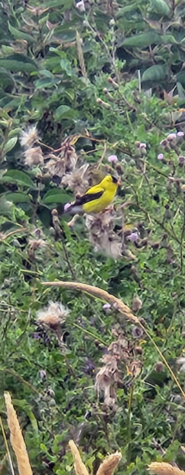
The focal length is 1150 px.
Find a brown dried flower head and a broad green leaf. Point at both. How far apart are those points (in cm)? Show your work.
Brown dried flower head: at (104, 233), depth ≈ 189.9 cm
Broad green leaf: at (141, 40), depth ≈ 276.8 cm
Gap in the image plane ≈ 47.6 cm
Depth gap = 276.8 − 189.9 = 86.9 cm
Distance = √(gap in the image plane² + depth gap²) = √(47.6² + 86.9²) = 99.1 cm
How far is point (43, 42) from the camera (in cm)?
275.2
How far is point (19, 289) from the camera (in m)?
1.98
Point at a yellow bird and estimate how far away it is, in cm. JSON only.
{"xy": [95, 197], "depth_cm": 197.4}
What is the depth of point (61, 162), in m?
2.06
